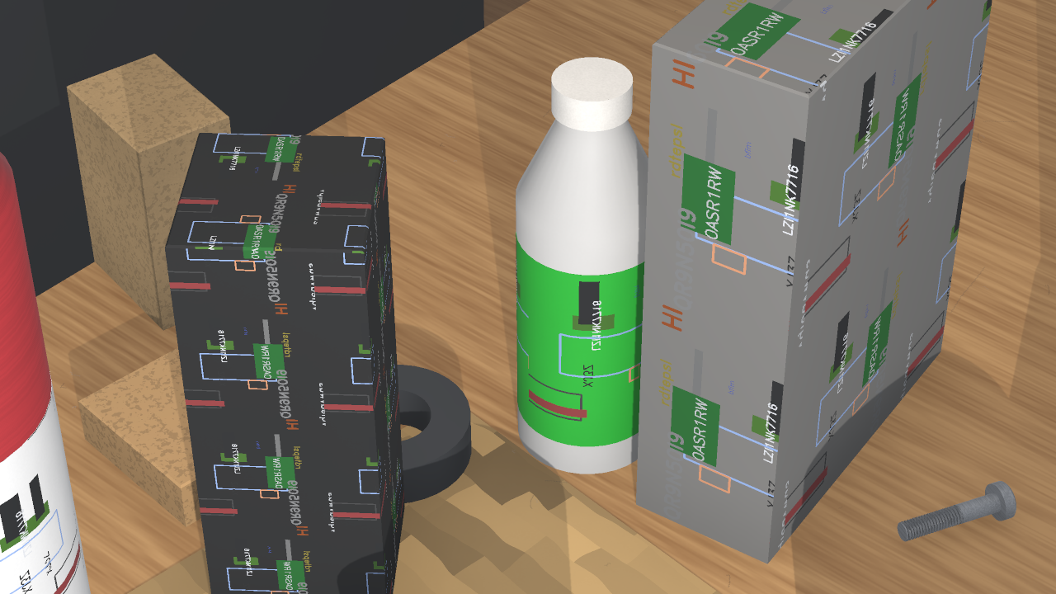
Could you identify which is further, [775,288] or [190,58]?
[190,58]

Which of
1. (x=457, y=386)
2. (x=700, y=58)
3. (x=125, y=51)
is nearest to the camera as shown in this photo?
(x=700, y=58)

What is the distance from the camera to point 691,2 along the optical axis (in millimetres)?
1180

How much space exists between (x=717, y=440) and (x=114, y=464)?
0.250 meters

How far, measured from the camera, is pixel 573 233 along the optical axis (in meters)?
0.818

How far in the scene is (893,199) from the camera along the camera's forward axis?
0.825 m

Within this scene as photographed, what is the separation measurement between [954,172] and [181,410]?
1.066 feet

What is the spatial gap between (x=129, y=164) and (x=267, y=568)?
0.667ft

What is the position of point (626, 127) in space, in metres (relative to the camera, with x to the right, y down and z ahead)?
(0.037, -0.063, 0.817)

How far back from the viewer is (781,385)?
31.28 inches

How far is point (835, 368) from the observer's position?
0.837 m

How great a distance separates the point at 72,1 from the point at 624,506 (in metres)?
0.555

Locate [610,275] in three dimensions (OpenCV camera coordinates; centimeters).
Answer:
(3.1, -0.8, 82.9)

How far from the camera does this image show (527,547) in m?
0.858

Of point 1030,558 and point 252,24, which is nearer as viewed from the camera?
point 1030,558

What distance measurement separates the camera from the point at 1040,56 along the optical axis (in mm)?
1137

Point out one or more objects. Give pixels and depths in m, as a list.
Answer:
- bolt (963, 512): 0.858 m

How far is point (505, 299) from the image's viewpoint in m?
0.981
